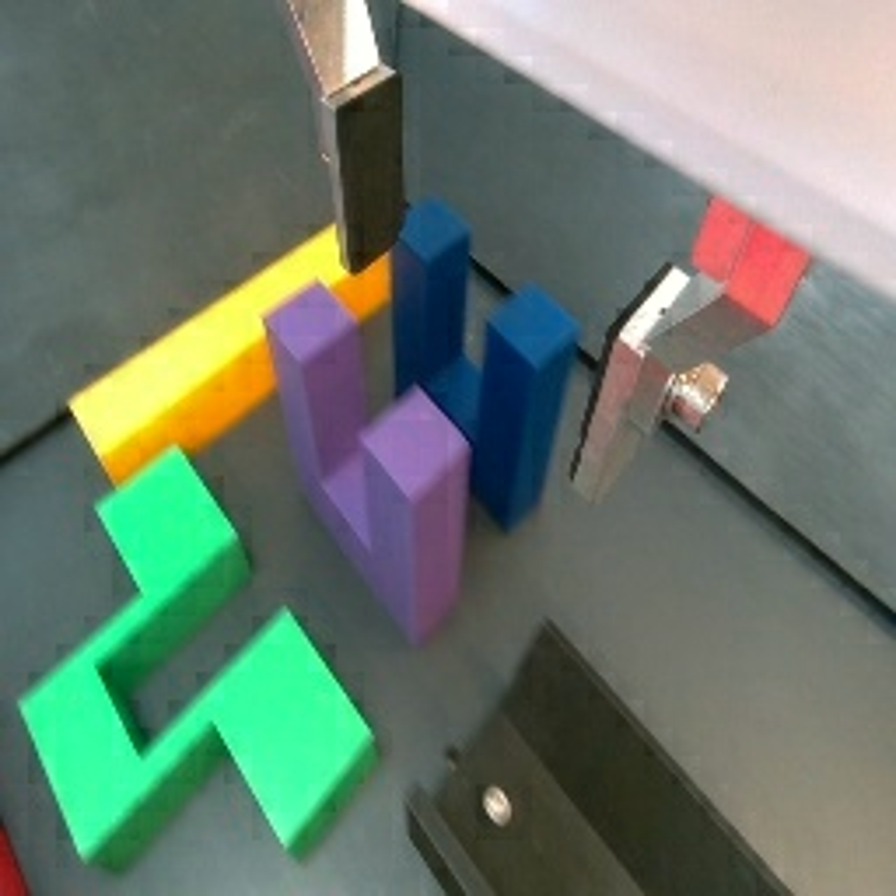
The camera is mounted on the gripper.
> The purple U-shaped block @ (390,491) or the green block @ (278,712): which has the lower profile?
The green block
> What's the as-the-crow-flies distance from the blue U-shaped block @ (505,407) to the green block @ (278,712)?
14.1 cm
